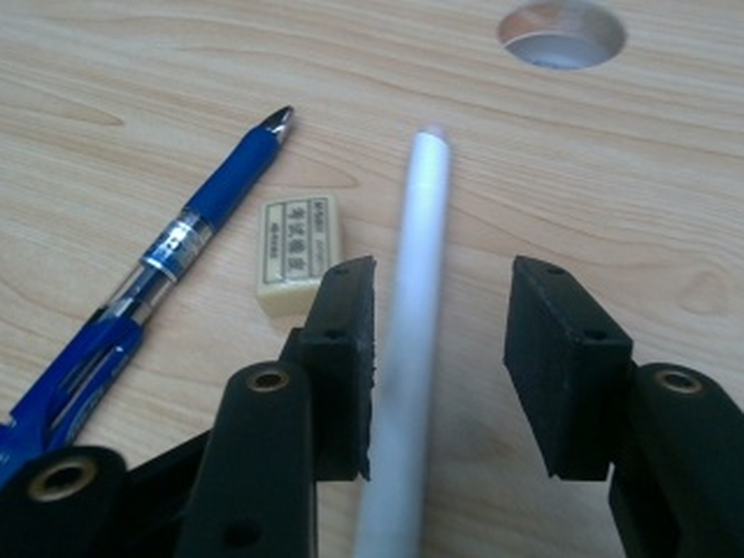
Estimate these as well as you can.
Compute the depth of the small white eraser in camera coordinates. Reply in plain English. The small white eraser lies at roughly 14.2 cm from the camera.
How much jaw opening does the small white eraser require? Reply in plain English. The span of the small white eraser from edge to edge is 2.1 cm.
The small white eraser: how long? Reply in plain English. At its longest, the small white eraser measures roughly 3.3 cm.
